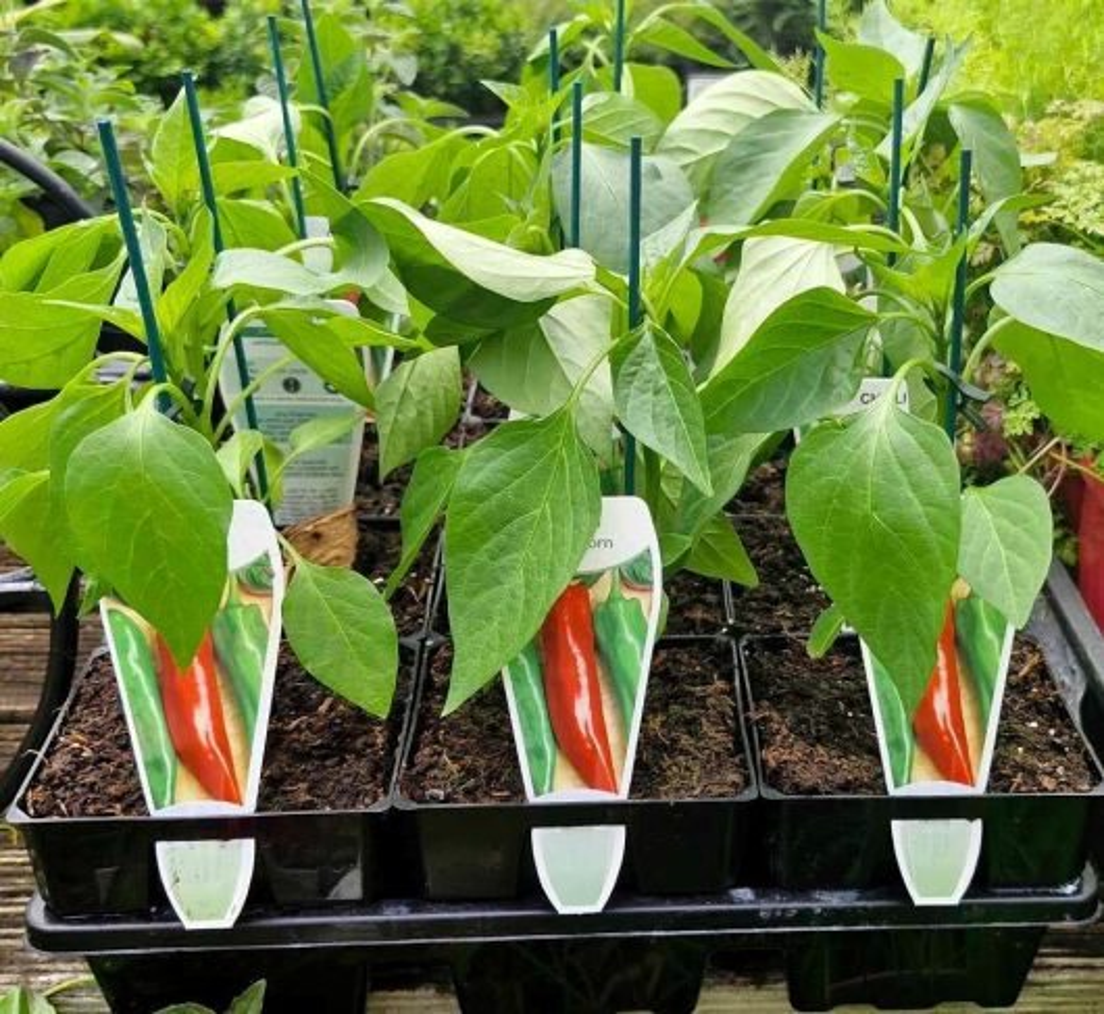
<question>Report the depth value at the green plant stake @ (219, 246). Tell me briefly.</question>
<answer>I'd estimate 60.5 centimetres.</answer>
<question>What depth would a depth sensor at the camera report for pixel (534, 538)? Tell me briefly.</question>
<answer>The camera is 52.3 centimetres from pixel (534, 538).</answer>
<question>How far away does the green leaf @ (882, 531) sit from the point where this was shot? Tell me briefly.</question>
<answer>Around 50.3 centimetres.</answer>
